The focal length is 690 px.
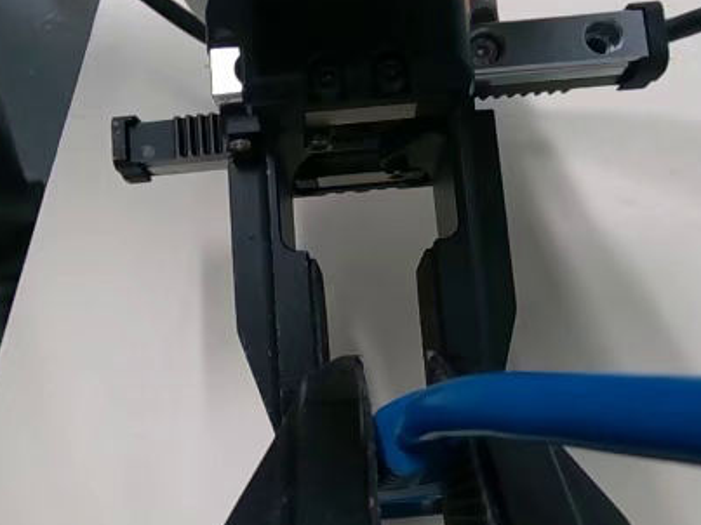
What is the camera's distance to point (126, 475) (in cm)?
15.6

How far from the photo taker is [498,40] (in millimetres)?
125

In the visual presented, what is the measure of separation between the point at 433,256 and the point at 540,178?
0.095 metres

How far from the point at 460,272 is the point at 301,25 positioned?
49mm

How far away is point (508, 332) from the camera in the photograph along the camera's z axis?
120mm

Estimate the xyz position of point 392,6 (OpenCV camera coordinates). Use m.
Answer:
(0.007, -0.041, 0.113)

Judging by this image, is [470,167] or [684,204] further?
[684,204]

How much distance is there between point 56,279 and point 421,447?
0.151 metres

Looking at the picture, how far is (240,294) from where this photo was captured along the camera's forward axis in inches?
4.83

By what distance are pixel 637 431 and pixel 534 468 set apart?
2.1 centimetres

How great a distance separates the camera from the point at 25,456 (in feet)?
0.528

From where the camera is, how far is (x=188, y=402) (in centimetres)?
16.7

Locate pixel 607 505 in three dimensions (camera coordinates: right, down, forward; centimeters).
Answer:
(2.5, 2.4, 6.7)

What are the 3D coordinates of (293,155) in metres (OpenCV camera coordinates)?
(-0.011, -0.019, 0.128)

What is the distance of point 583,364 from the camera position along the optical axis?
0.546 feet

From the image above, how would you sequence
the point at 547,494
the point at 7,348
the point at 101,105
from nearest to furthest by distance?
1. the point at 547,494
2. the point at 7,348
3. the point at 101,105

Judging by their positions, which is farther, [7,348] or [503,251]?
[7,348]

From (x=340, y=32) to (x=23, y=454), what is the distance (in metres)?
0.124

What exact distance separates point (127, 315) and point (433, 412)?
133 millimetres

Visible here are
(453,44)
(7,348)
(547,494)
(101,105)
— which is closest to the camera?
(547,494)

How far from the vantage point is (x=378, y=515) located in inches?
2.53

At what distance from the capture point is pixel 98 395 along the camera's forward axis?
6.70 inches

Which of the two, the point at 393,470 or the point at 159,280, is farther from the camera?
the point at 159,280
